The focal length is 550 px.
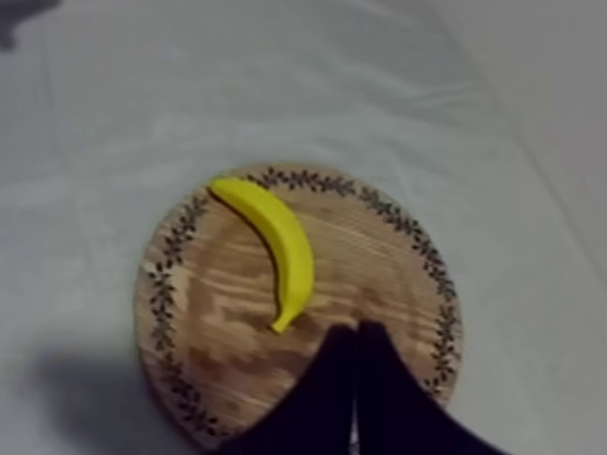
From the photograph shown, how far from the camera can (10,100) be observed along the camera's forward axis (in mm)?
487

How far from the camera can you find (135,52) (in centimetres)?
55.4

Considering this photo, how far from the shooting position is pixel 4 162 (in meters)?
0.460

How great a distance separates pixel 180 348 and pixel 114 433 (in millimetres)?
91

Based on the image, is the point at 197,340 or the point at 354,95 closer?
the point at 197,340

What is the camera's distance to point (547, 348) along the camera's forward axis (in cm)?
54.2

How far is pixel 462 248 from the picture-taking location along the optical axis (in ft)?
1.862

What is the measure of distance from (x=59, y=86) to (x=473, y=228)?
1.535 feet

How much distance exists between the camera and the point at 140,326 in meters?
0.434

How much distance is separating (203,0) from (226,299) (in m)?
0.366

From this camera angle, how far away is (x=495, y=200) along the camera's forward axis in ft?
2.003

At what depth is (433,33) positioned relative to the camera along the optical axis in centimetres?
71.2

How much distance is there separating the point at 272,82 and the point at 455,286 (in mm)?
295

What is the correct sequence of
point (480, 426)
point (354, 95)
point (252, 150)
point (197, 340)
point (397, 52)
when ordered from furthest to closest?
point (397, 52)
point (354, 95)
point (252, 150)
point (480, 426)
point (197, 340)

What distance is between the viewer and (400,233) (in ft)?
1.785

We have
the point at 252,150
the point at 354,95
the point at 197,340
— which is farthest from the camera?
the point at 354,95

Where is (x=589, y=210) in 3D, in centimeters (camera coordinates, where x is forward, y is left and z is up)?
(61.2, -35.2, 2.0)

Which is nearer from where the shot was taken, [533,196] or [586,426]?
[586,426]

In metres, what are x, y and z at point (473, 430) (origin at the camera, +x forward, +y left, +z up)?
(0.480, -0.158, -0.195)

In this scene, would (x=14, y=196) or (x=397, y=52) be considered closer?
(x=14, y=196)

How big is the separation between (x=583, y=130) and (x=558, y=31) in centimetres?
13.1

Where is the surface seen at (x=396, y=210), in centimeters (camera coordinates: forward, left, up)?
(55.2, -9.4, 1.7)

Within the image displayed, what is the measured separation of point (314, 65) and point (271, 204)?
218mm
